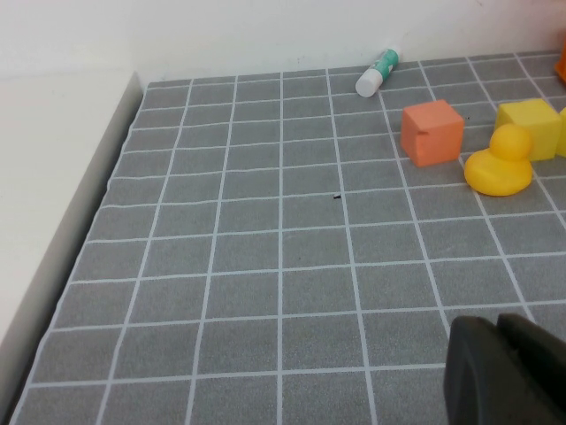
| viewer distance to the orange cube at (432, 134) | 441 millimetres. |
| estimated width of the orange cube at (432, 134) | 56 millimetres. |
| front-most of the yellow duck at (500, 161), the white-and-green tube at (378, 71) | The yellow duck. |
